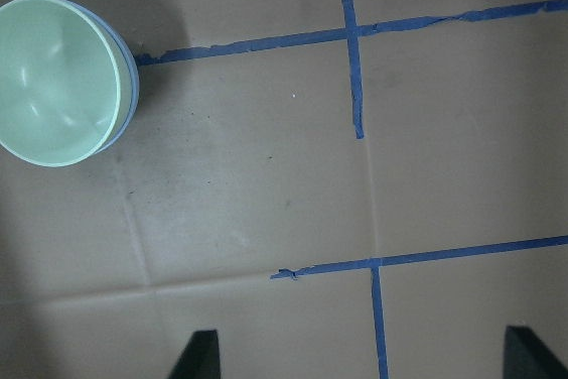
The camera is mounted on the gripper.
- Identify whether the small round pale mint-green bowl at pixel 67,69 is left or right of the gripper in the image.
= left
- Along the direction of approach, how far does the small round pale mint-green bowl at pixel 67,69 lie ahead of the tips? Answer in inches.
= 11.2
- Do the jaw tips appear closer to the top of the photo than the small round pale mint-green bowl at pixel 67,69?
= no
